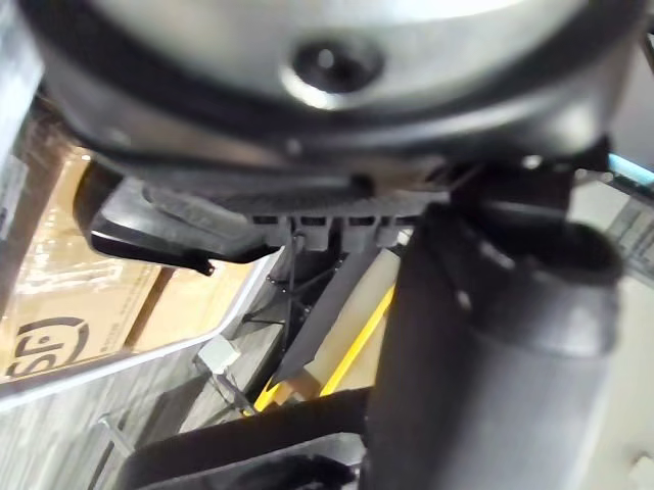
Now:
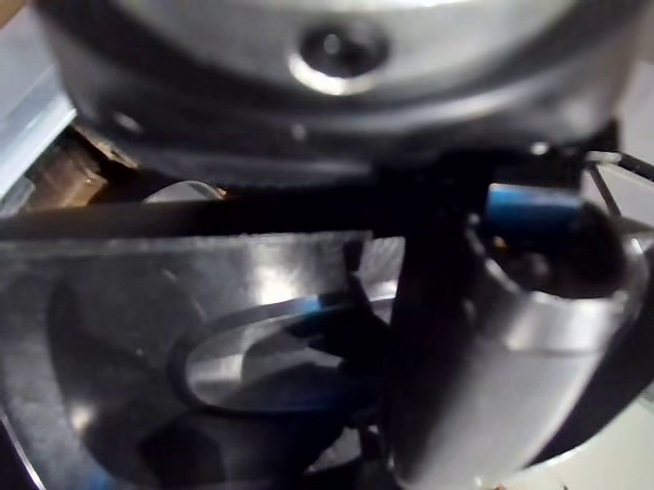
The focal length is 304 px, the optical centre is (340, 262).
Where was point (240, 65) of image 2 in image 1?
moved
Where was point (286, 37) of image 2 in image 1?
moved
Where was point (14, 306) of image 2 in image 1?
out of view
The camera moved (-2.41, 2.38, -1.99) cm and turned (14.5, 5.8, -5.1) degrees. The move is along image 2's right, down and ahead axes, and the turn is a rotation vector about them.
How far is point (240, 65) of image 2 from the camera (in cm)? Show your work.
Same point in image 1: it moved, so can't triangulate
Estimated depth ≈ 4.8 cm
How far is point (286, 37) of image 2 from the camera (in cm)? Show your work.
Same point in image 1: it moved, so can't triangulate
Estimated depth ≈ 4.6 cm
